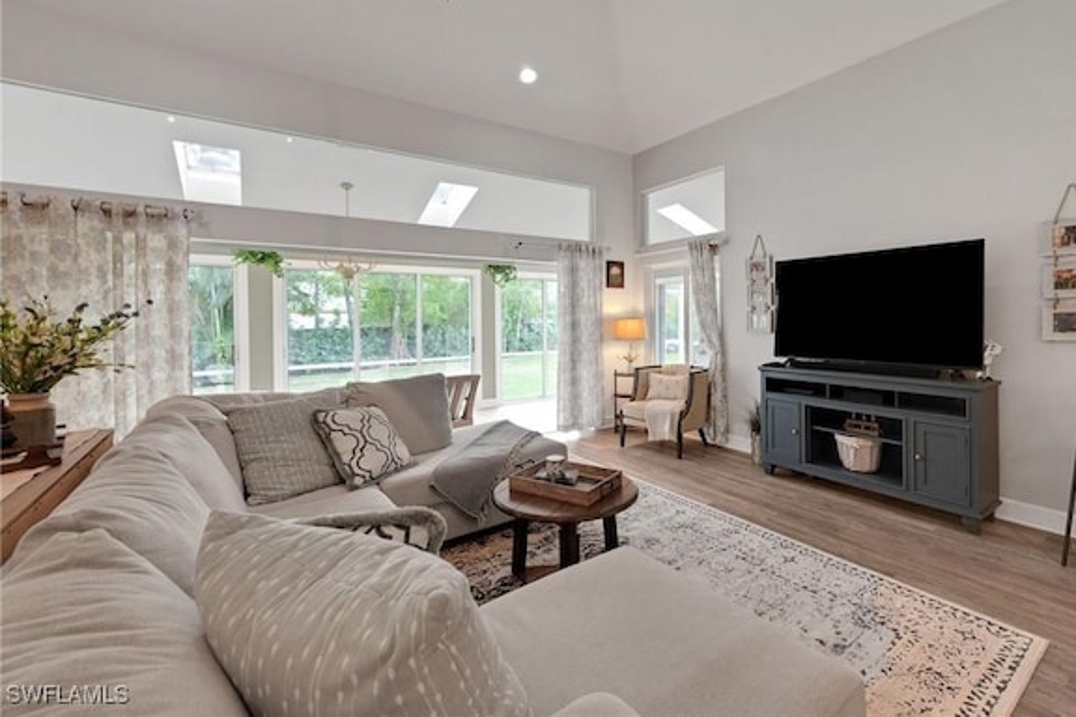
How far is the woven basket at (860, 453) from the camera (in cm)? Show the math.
Opposite edges: (836, 448), (881, 448)
Real size ≈ 32.7 cm
Size in pixels = 881 - 836 = 45 px
Focal length ≈ 480 px
Distance = focal length × real size / size in pixels = 480 × 32.7 / 45 = 348.8 cm
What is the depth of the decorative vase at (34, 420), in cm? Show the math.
Opposite edges: (32, 393), (32, 448)
Real size ≈ 19.2 cm
Size in pixels = 448 - 393 = 55 px
Distance = focal length × real size / size in pixels = 480 × 19.2 / 55 = 167.6 cm
